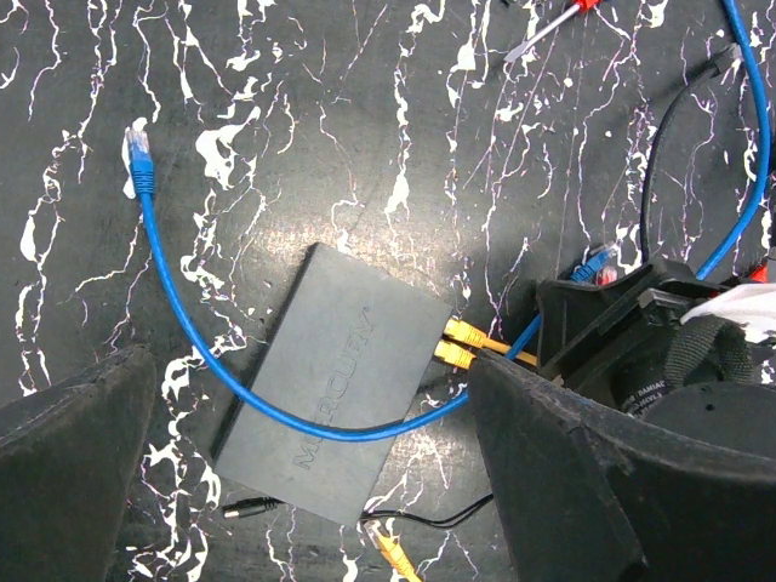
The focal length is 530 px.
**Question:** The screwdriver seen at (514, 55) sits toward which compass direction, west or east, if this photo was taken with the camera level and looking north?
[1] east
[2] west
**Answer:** 1

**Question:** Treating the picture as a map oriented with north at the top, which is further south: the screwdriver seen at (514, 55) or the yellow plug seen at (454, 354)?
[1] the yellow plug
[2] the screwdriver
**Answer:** 1

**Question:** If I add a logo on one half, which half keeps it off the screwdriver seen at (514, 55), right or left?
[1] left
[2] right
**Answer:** 1

